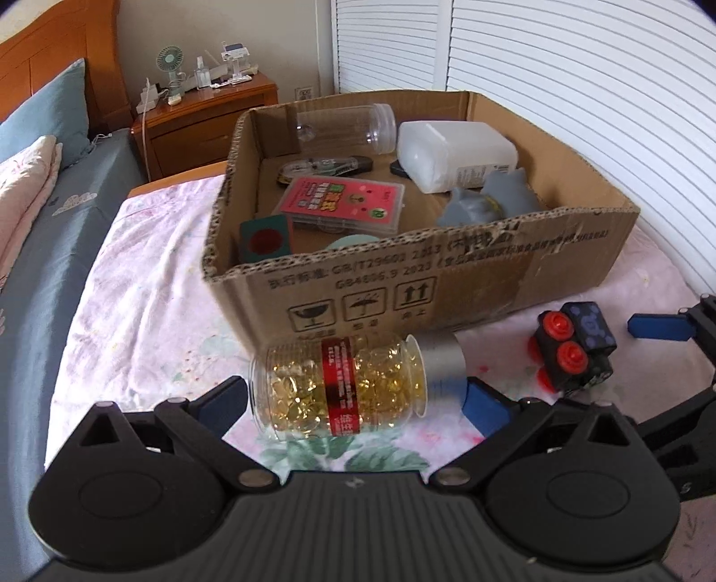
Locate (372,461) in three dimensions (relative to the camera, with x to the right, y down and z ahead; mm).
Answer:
(8, 76, 146)

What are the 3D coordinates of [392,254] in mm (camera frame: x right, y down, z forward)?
(15, -18, 130)

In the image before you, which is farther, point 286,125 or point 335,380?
point 286,125

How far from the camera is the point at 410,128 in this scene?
9.23 inches

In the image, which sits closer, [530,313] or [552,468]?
[552,468]

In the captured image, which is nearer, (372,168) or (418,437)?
(418,437)

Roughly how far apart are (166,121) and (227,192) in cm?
89.8

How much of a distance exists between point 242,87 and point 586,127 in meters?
0.935

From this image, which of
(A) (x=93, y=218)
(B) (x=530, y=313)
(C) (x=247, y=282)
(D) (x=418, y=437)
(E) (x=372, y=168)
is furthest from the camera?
(A) (x=93, y=218)

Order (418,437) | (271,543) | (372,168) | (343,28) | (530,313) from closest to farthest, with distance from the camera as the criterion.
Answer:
1. (271,543)
2. (418,437)
3. (530,313)
4. (372,168)
5. (343,28)

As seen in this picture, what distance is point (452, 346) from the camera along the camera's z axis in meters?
0.130

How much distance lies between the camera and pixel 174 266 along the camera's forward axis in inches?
9.32

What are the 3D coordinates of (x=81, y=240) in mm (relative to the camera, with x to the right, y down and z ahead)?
(-489, -109, 440)

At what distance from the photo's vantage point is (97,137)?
724 mm

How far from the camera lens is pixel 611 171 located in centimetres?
36.4

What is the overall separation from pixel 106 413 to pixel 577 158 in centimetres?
30.0

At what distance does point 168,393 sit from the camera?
0.550ft

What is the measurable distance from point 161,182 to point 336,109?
0.226 metres

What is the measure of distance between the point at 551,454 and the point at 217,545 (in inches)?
2.75

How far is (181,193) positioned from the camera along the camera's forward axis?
1.009ft

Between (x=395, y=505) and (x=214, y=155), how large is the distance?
1.107 metres

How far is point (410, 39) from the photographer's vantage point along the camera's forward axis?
2.207 feet

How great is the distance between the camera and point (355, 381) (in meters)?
0.126
